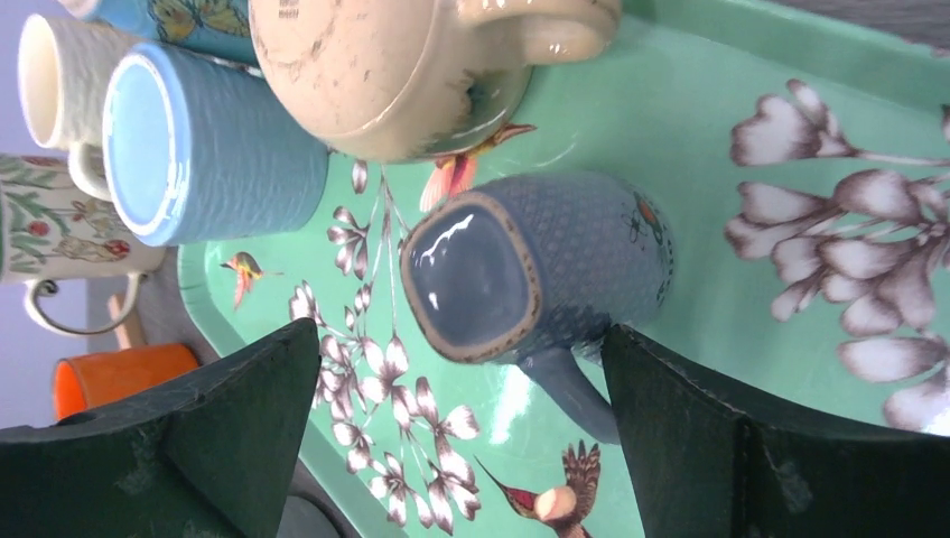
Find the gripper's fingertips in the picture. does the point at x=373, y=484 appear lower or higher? Lower.
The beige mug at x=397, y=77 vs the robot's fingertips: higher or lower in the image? Higher.
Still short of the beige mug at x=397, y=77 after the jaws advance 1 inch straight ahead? Yes.
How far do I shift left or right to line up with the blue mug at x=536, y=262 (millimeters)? 19 millimeters to the right.
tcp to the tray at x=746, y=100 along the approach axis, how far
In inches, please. 2.6 inches.
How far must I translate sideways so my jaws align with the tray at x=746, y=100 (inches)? 3.8 inches to the right.
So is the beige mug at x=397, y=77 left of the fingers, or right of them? Left.
